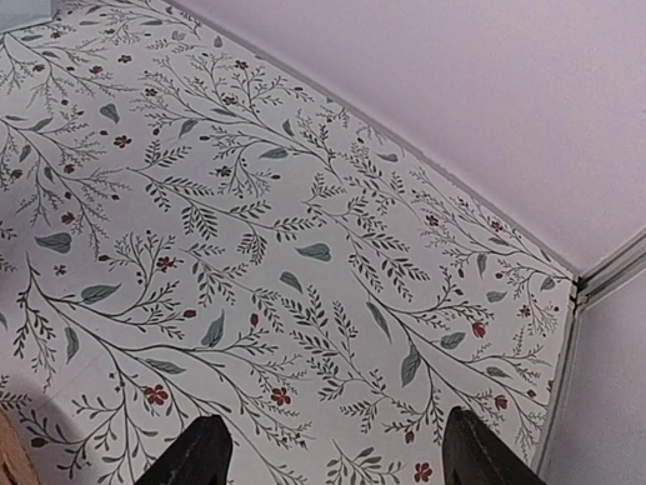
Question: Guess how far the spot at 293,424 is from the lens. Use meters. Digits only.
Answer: 0.291

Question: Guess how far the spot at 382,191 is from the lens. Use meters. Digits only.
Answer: 0.445

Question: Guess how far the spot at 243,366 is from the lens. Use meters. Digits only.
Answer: 0.304

